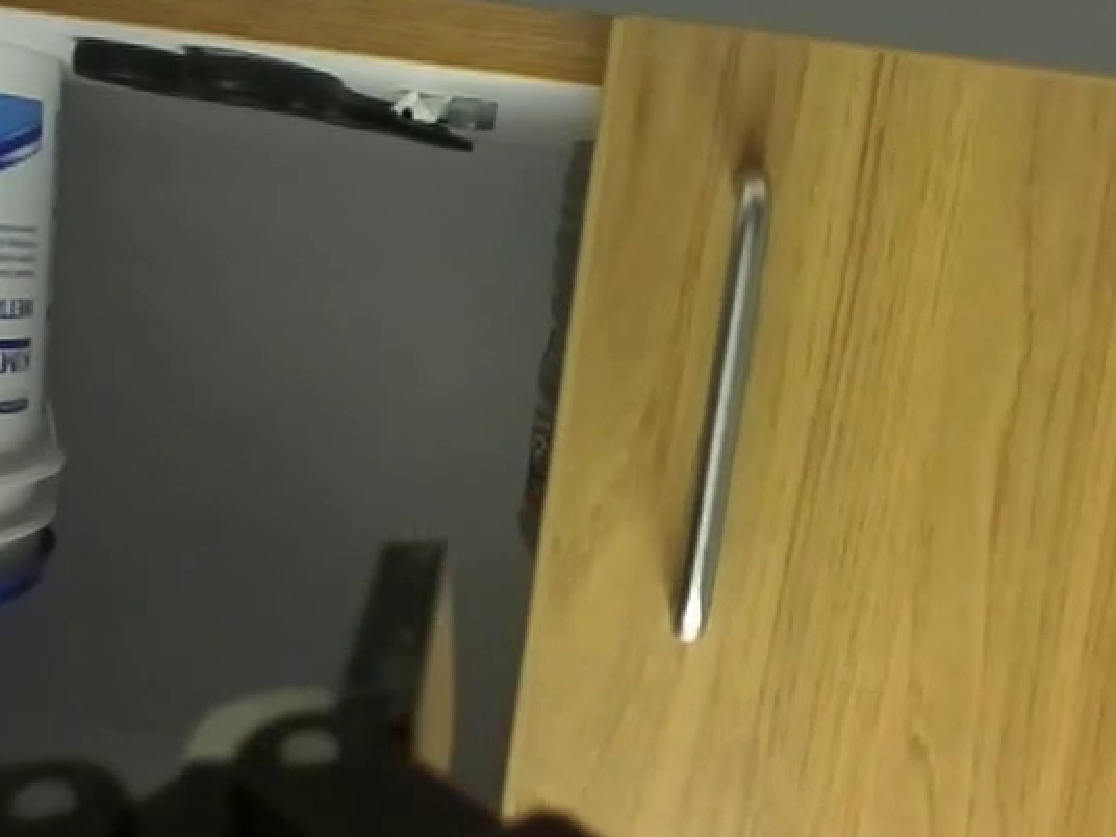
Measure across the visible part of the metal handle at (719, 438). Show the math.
Actual span ≈ 10.5 cm
Edge pixels: (690, 642), (758, 168)
Apparent span = √((758 - 690)² + (642 - 168)²) = 479 px
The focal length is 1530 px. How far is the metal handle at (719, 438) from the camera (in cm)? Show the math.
Depth = focal length × actual span / apparent span = 1530 × 10.5 / 479 = 33.5 cm
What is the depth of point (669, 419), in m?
0.353
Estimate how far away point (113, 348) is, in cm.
66.7
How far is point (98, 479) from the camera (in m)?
0.668
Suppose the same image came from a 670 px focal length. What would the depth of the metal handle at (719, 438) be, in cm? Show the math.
Depth = focal length × actual span / apparent span = 670 × 10.5 / 479 = 14.7 cm
